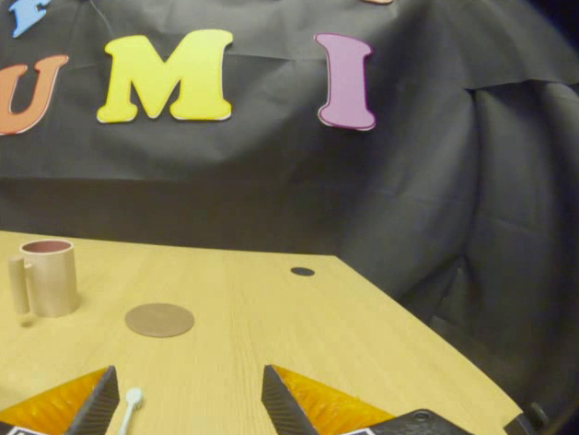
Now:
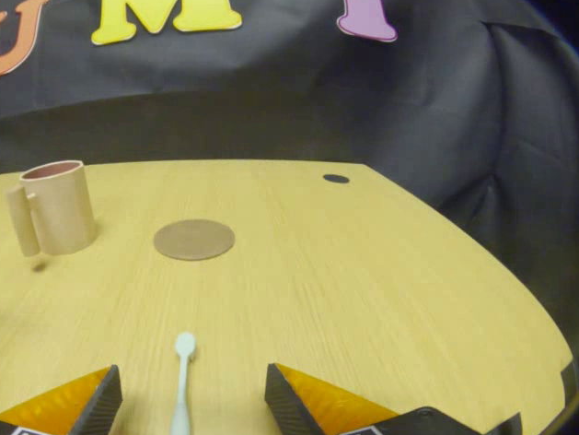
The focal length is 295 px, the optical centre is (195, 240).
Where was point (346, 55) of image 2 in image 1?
[324, 147]
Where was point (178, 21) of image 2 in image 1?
[174, 107]
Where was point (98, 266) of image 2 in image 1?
[76, 332]
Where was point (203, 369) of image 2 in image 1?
[147, 419]
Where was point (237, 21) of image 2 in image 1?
[226, 112]
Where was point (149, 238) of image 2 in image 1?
[122, 314]
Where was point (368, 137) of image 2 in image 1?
[339, 230]
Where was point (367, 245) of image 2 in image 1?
[312, 332]
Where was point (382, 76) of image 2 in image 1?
[358, 166]
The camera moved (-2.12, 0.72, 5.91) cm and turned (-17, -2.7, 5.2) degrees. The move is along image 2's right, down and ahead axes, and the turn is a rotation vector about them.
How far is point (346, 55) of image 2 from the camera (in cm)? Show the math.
In image 1: (324, 147)
Lens distortion: too large to triangulate
Depth by eye ≈ 44.2 cm
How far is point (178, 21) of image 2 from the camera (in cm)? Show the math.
In image 1: (174, 107)
Lens distortion: too large to triangulate
Depth by eye ≈ 47.1 cm
